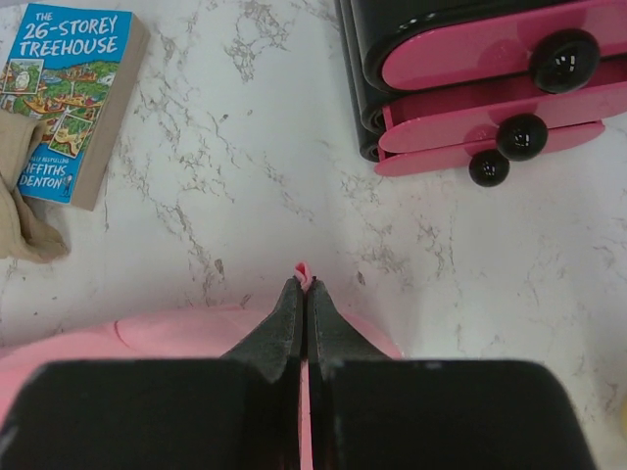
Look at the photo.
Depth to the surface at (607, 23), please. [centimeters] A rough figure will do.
approximately 18 centimeters
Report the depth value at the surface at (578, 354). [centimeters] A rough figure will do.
approximately 31 centimeters
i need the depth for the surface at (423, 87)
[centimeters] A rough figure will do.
approximately 22 centimeters
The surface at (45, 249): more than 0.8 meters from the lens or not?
no
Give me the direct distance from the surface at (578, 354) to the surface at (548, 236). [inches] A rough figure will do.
approximately 4 inches
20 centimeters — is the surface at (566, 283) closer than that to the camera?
no
